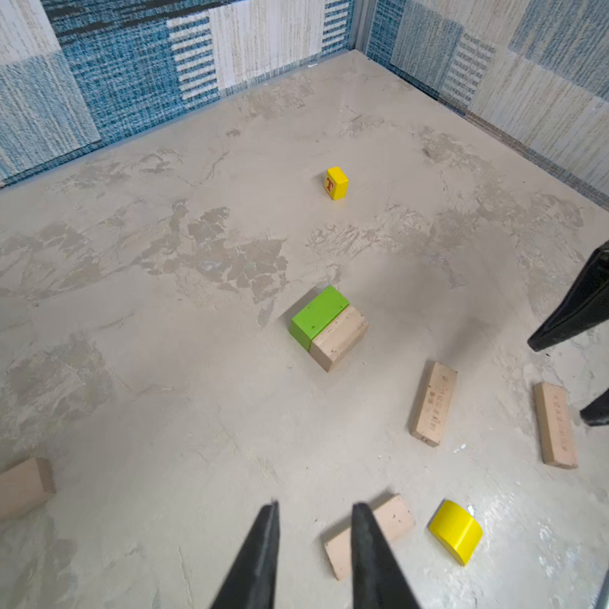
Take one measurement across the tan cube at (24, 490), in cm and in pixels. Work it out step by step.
Actual size ≈ 3.5 cm
Edge pixels: (12, 466), (33, 509)
Size in pixels = √((33 - 12)² + (509 - 466)²) = 48 px
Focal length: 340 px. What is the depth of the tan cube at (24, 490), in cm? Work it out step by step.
Distance from the camera = focal length · actual size / size in pixels = 340 · 3.5 / 48 = 24.8 cm
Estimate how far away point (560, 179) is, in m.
0.625
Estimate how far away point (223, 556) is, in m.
0.268
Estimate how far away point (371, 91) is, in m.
0.646
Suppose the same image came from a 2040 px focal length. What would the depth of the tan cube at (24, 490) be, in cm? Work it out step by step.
Distance from the camera = focal length · actual size / size in pixels = 2040 · 3.5 / 48 = 148.8 cm
